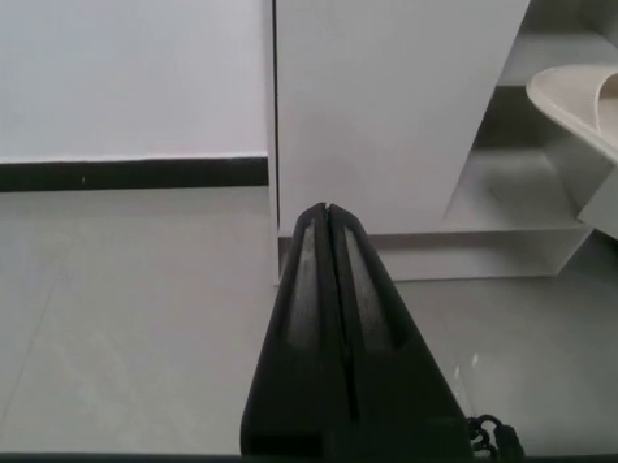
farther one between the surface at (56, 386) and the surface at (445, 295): the surface at (445, 295)
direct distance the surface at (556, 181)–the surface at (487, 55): 15.5 in
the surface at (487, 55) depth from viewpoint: 19.0 in
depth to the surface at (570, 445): 24.0 in
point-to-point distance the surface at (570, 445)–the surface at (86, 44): 38.9 in
